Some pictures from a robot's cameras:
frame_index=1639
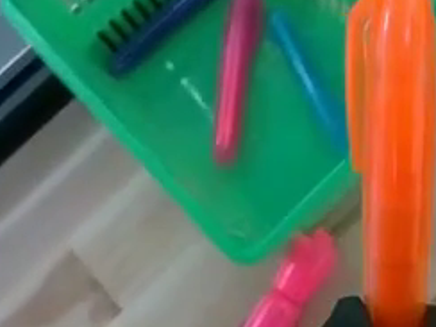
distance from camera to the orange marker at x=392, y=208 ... 88 millimeters
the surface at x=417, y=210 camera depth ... 87 millimeters
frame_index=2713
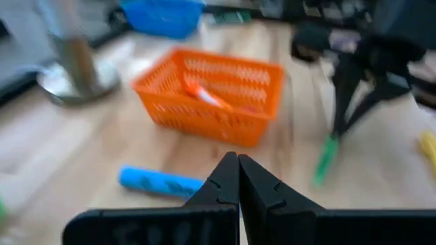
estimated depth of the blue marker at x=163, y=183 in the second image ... 185 millimeters
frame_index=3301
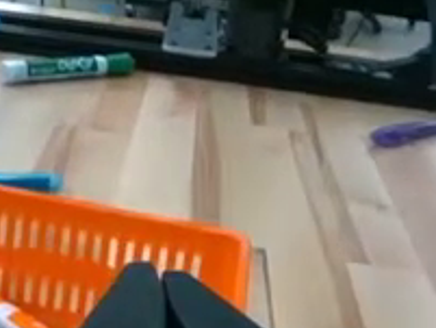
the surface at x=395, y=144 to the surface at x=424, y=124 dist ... 39 millimeters
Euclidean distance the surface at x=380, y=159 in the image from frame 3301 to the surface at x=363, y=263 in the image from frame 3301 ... 153 millimeters
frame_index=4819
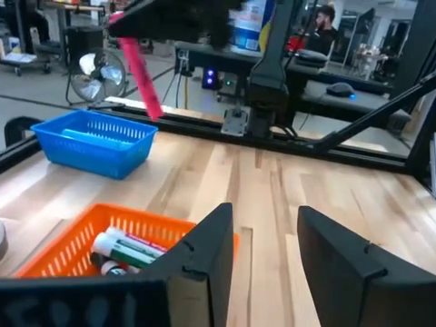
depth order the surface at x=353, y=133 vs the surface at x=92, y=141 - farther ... the surface at x=353, y=133
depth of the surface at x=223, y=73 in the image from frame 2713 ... 295 millimeters
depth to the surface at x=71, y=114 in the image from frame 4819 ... 526 millimeters
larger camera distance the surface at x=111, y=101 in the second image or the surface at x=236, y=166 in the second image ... the surface at x=111, y=101 in the second image
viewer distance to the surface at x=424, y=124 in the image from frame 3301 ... 590 millimeters
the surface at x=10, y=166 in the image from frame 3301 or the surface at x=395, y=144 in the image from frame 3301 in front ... the surface at x=10, y=166 in the image from frame 3301
